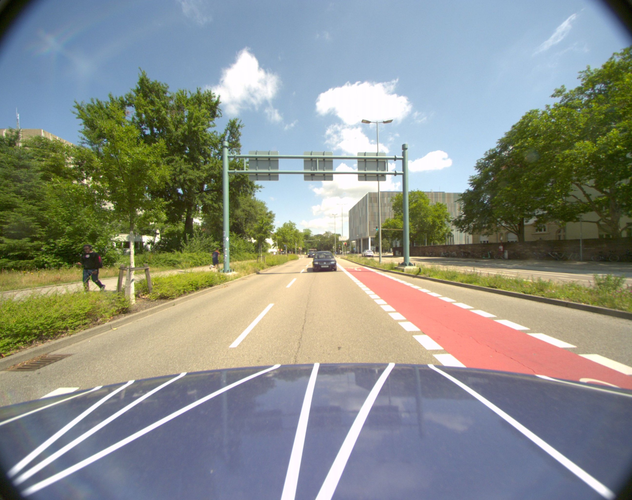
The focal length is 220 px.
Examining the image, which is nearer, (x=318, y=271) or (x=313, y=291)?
(x=313, y=291)

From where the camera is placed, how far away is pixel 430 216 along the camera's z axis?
156 ft

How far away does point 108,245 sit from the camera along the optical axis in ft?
46.0

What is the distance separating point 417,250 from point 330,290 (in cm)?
4611

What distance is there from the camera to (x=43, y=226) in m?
12.8

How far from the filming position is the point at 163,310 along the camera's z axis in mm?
6339

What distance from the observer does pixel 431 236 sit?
55.0 meters

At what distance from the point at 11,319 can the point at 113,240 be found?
12916 mm

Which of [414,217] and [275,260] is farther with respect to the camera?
[414,217]

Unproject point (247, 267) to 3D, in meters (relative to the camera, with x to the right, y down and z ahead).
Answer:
(-4.68, 1.01, 14.88)

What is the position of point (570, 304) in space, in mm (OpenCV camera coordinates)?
(6086, 1245, 5338)

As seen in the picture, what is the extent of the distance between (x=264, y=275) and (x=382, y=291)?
31.9ft

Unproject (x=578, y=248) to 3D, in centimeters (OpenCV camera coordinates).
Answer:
(2650, -42, 2251)

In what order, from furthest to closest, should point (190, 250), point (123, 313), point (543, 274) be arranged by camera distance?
point (190, 250)
point (543, 274)
point (123, 313)

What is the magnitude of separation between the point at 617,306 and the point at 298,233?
252ft

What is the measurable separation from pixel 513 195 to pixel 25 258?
38429 mm

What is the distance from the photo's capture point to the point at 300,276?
1457 centimetres

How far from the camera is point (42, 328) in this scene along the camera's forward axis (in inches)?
149

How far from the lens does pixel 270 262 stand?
70.6 ft

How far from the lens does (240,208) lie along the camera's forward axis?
29.3 meters

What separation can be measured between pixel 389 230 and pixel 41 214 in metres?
50.3

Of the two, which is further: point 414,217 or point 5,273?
point 414,217

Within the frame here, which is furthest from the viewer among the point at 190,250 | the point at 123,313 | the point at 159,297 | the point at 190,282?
the point at 190,250
